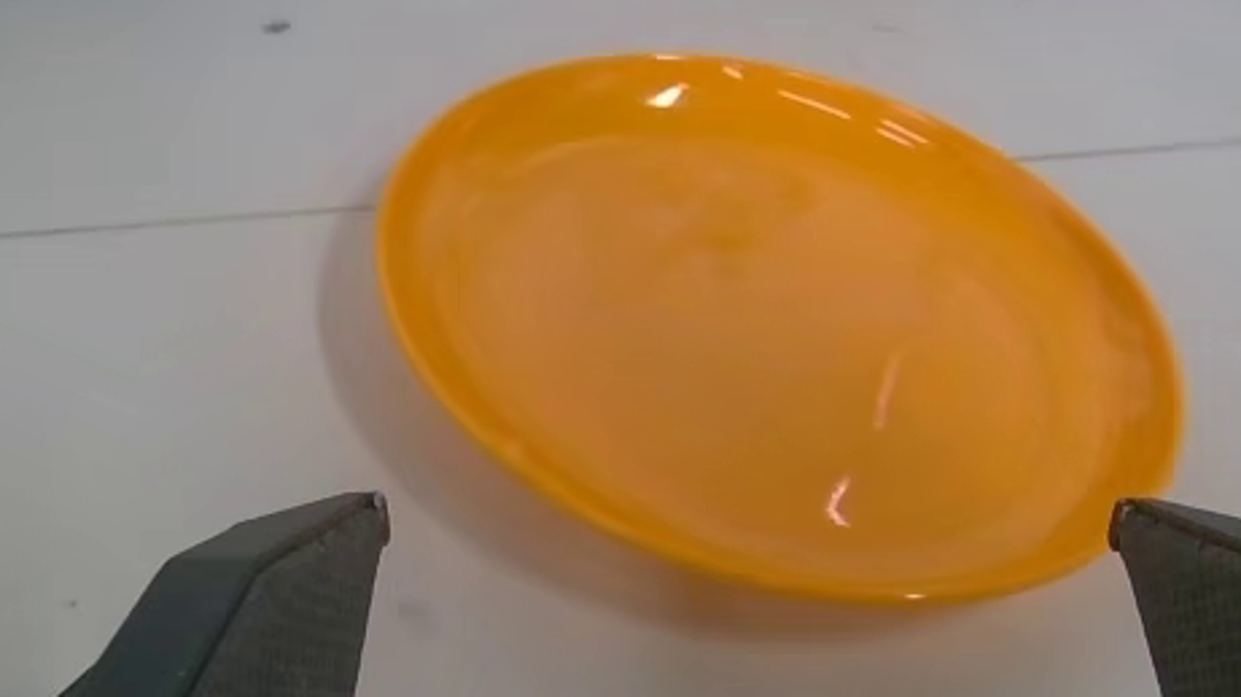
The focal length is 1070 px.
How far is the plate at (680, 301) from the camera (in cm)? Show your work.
Actual size: about 18.8 cm
Opposite edges: (380, 223), (1177, 432)
Size in pixels = sqrt((1177 - 380)^2 + (432 - 223)^2) = 824 px
Distance from the camera = focal length * actual size / size in pixels = 1070 * 18.8 / 824 = 24.4 cm
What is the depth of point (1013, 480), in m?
0.239
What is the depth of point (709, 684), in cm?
19.2
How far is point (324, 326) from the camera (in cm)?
23.8
